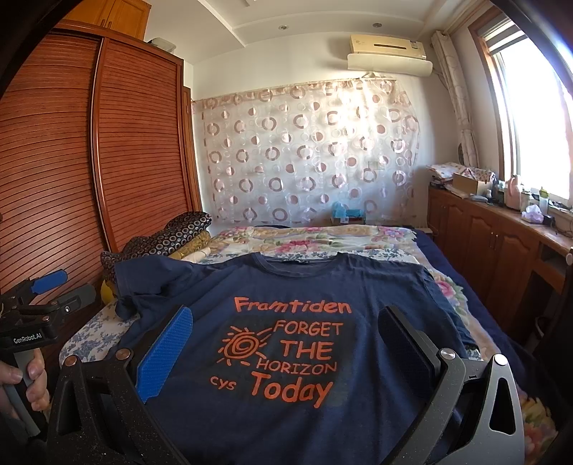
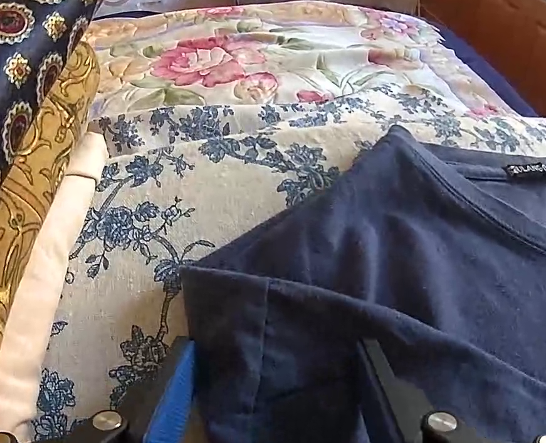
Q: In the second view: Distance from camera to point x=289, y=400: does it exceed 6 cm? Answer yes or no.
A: yes
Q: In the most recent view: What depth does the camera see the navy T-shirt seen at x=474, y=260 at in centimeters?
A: 14.7 cm
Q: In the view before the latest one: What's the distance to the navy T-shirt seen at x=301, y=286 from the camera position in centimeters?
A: 38.9 cm
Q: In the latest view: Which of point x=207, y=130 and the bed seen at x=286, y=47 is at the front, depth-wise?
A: point x=207, y=130
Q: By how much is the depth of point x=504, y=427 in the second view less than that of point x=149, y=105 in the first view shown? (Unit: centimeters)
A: 77.5 cm
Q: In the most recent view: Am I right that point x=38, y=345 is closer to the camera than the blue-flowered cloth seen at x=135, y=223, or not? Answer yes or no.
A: yes
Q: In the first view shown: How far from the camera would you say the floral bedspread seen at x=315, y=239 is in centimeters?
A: 134.6 cm
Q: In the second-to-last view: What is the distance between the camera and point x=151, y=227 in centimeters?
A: 102.0 cm
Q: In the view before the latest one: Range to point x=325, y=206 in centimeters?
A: 212.9 cm
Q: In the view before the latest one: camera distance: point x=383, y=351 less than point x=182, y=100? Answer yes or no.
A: yes
